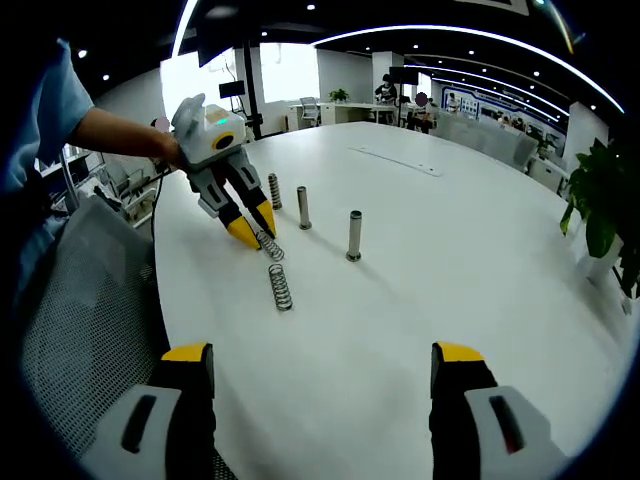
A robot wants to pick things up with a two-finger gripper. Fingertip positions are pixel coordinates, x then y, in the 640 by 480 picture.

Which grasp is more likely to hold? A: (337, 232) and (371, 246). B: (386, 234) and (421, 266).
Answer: A

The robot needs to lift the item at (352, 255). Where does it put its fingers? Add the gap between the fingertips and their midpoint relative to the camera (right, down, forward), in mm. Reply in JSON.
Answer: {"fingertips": [[345, 245], [362, 230]], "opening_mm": 33, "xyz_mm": [32, -11, 224]}

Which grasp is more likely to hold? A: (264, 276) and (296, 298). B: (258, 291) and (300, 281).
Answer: B

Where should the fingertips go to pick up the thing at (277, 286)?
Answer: [[262, 293], [298, 283]]

